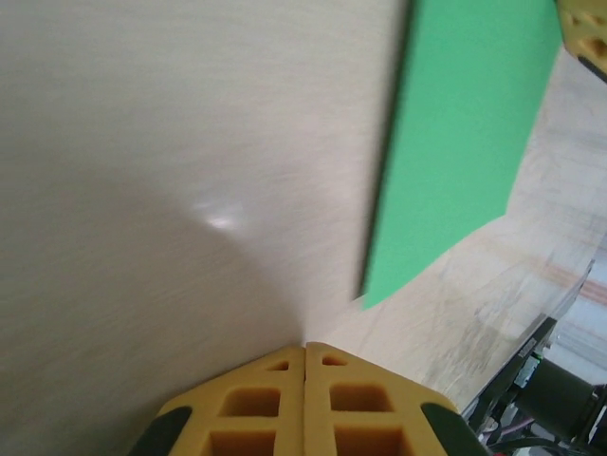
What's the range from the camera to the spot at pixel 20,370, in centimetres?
5 centimetres
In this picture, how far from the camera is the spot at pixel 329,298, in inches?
4 inches
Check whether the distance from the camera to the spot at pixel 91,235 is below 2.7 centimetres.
nope
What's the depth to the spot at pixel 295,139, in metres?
0.07 metres
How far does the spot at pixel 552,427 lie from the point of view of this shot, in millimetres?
361 millimetres
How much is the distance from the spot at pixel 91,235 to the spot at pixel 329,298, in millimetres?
60 millimetres
